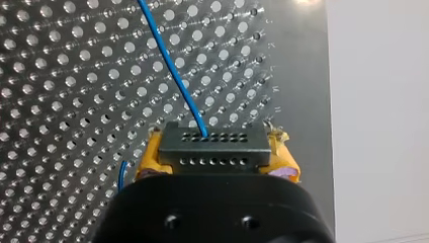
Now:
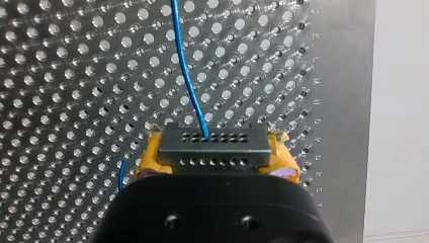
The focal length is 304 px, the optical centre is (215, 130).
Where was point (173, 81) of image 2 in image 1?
[156, 89]
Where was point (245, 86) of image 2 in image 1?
[228, 92]
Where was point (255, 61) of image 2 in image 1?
[236, 67]
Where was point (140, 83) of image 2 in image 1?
[122, 92]
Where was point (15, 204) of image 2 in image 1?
out of view
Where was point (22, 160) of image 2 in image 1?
out of view
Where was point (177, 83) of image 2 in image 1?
[160, 91]
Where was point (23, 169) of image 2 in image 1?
out of view
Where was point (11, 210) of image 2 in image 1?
out of view
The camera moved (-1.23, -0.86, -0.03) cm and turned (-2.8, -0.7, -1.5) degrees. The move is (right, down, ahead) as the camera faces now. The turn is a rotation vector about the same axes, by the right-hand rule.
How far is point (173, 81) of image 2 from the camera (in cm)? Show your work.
Match in image 1: (156, 89)
Lens distortion: small
With the camera's turn undone = (156, 89) rotated by (2.8, 0.7, 1.5) degrees = (161, 72)
Disparity in x = 161 - 173 = -12 px
Pixels from centre = 161 - 215 = -54 px
Depth = (focal length × move right - pixels from centre × move ahead) / disparity = (304 × (-1.23) - (-54) × (-0.03)) / (-12) = (-373.92 - 1.62) / (-12) = -375.54 / (-12) = 31.3 cm
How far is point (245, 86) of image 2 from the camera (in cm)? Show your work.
Match in image 1: (228, 92)
Lens distortion: small
With the camera's turn undone = (228, 92) rotated by (2.8, 0.7, 1.5) degrees = (233, 77)
Disparity in x = 233 - 245 = -12 px
Pixels from centre = 233 - 215 = 18 px
Depth = (focal length × move right - pixels from centre × move ahead) / disparity = (304 × (-1.23) - 18 × (-0.03)) / (-12) = (-373.92 - (-0.54)) / (-12) = -373.38 / (-12) = 31.1 cm
